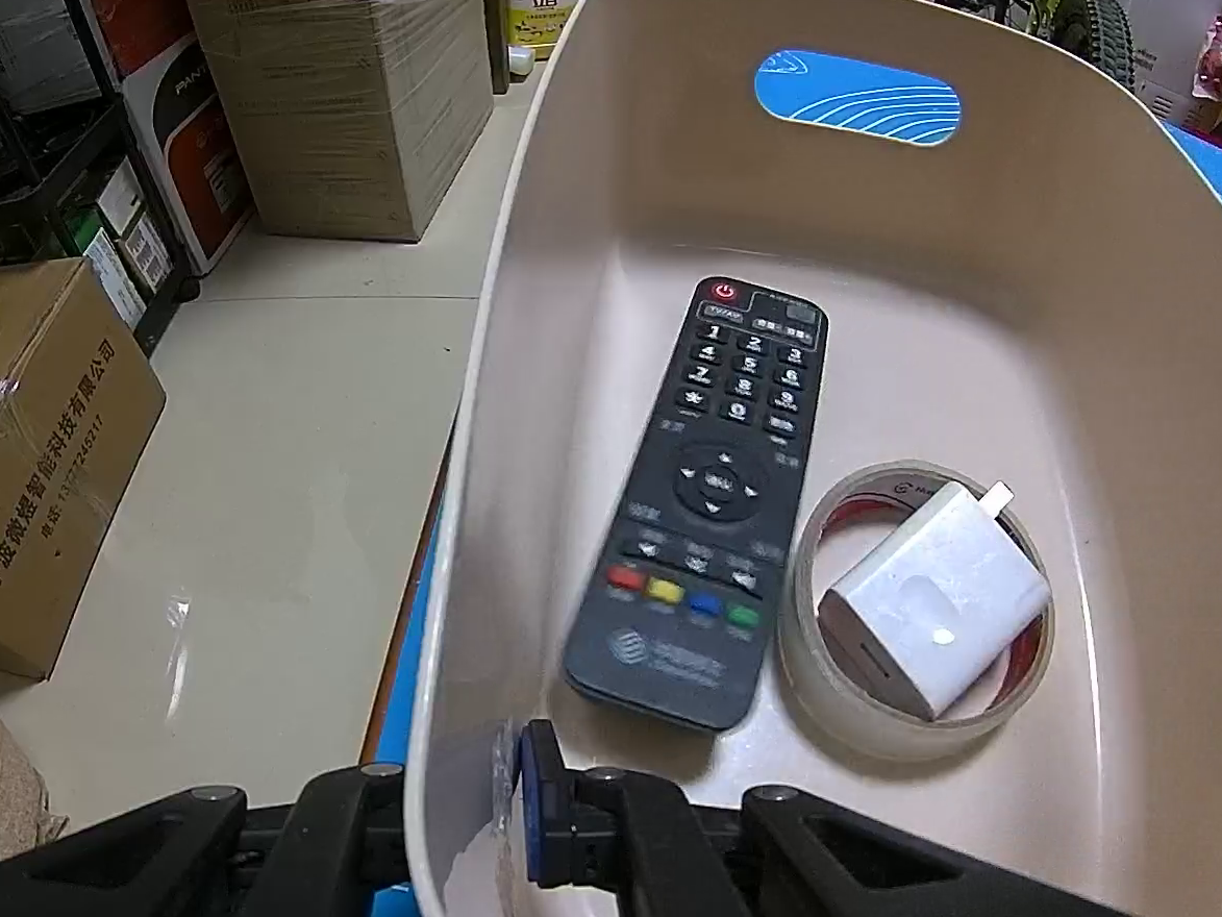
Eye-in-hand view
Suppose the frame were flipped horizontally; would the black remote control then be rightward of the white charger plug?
Yes.
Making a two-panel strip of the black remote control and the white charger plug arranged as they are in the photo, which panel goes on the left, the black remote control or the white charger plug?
The black remote control.
